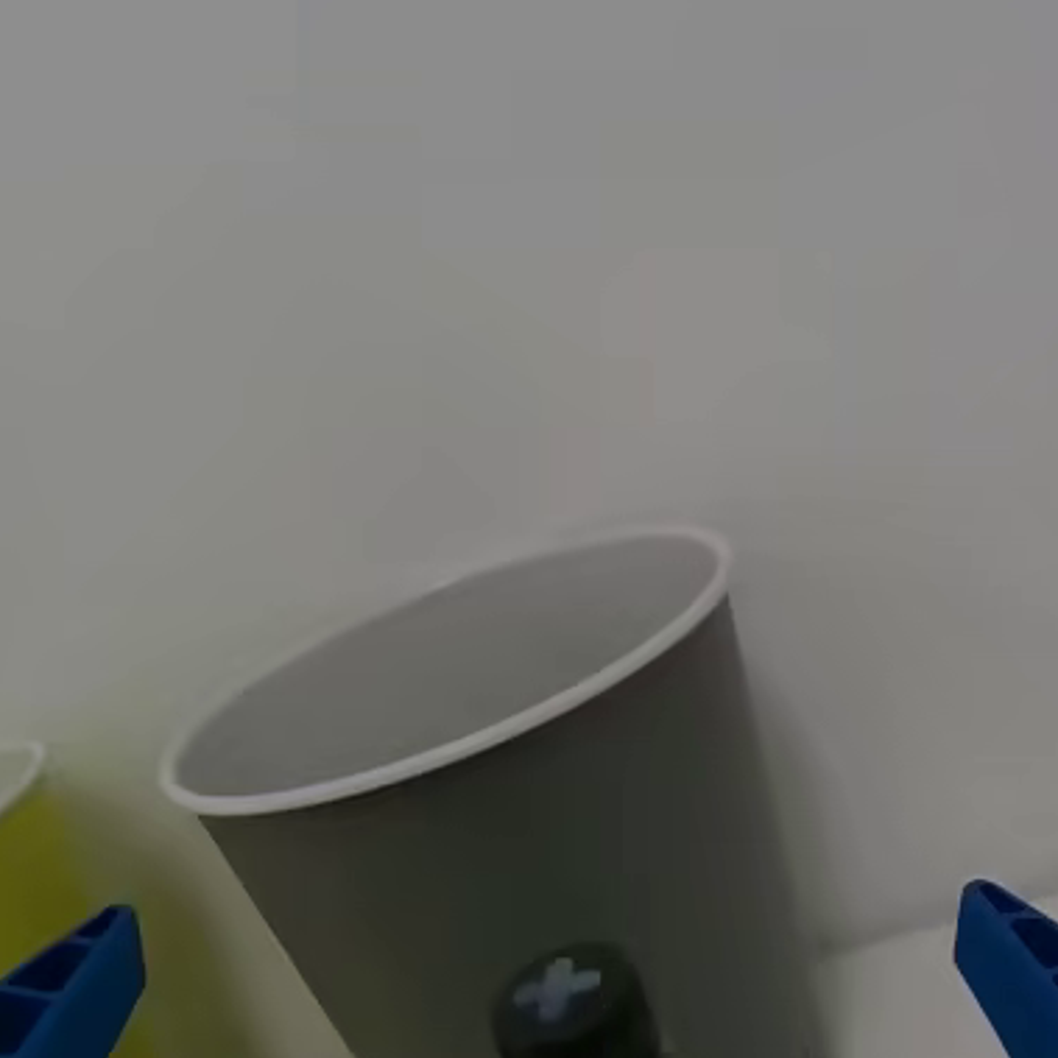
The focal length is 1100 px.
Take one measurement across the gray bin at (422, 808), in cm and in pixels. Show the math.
Physical size ≈ 16.6 cm
Edges: (289, 952), (778, 852)
Size in the image = √((778 - 289)² + (952 - 852)²) = 499 px
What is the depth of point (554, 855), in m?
0.305
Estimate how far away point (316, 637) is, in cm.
46.3
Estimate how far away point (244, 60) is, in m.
0.426
